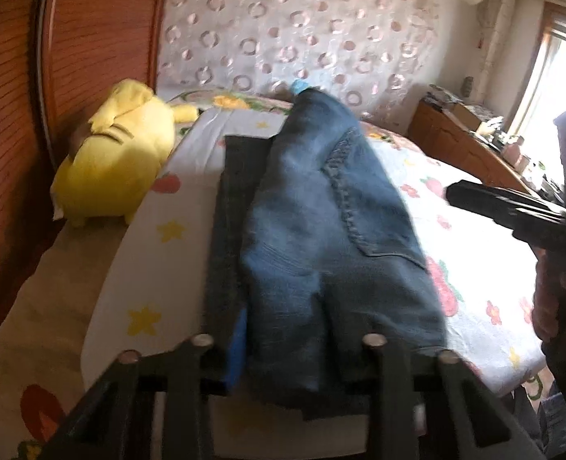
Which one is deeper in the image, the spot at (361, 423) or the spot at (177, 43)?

the spot at (177, 43)

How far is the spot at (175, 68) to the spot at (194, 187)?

about 2.03 meters

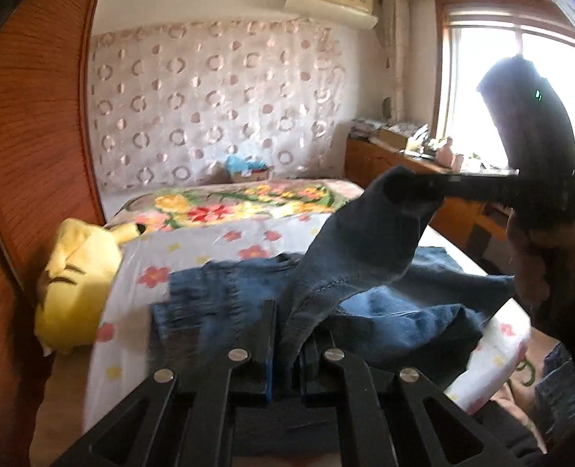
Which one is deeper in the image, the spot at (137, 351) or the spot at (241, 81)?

the spot at (241, 81)

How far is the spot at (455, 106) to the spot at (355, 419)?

about 2.37 meters

